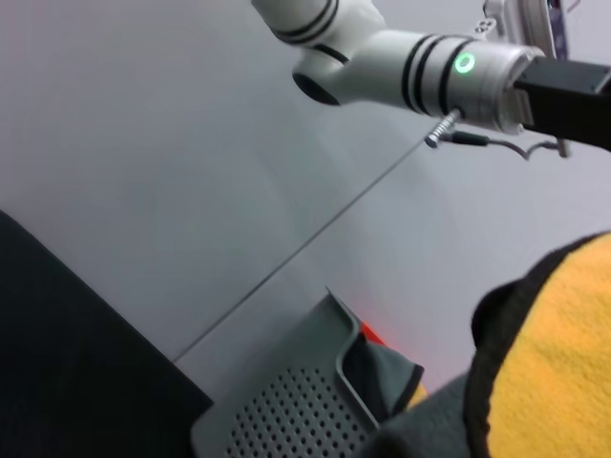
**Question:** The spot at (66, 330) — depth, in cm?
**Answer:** 50.7 centimeters

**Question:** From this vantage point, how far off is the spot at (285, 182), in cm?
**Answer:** 63.5 centimeters

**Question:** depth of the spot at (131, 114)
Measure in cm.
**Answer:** 59.4 centimeters

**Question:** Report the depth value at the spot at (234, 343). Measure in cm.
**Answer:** 66.7 centimeters

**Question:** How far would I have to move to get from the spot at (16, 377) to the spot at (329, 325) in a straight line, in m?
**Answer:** 0.250 meters

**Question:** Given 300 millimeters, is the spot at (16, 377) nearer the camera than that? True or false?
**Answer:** false

